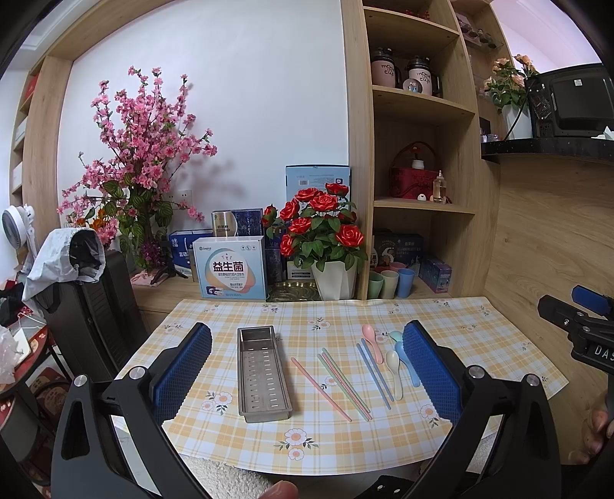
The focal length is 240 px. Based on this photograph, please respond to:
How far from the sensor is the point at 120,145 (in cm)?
72.1

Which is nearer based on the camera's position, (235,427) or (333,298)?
(235,427)

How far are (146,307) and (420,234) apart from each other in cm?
130.9

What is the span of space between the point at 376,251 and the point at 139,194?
1.095 metres

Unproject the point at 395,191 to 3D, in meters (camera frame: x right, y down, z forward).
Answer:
(0.382, -0.270, 0.926)

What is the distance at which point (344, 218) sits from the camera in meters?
0.694

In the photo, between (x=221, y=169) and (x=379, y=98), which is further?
(x=221, y=169)

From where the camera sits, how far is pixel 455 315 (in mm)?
693

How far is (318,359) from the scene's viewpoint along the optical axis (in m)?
0.549

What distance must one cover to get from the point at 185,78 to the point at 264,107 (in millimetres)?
467

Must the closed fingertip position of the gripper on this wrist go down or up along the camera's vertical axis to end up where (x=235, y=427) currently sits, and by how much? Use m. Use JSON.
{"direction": "down", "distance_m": 0.291}

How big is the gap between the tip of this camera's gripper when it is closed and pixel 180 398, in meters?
0.080

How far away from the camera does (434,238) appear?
103.3 centimetres

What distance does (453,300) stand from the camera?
77.9 centimetres

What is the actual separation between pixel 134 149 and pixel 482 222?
1435mm

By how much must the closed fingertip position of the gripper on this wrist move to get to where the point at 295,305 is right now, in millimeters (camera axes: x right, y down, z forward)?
(-34, 142, 683)

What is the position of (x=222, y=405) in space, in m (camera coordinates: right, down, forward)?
(-0.172, 0.310, 0.395)

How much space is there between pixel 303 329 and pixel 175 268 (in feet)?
2.633

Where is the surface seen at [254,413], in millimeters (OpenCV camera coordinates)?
(-92, 283, 348)

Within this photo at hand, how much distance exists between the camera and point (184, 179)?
1.055m

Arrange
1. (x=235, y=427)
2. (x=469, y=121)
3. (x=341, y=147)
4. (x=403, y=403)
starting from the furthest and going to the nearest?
(x=341, y=147), (x=469, y=121), (x=403, y=403), (x=235, y=427)

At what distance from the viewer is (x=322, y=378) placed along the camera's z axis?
0.486m

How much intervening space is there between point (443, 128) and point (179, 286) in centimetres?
142.9

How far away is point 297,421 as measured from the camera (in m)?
0.371

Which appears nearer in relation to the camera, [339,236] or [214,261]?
[339,236]

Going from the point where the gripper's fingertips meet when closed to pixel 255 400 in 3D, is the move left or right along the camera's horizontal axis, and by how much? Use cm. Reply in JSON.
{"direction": "left", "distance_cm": 10.4}

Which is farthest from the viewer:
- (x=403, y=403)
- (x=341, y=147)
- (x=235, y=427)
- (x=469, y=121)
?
(x=341, y=147)
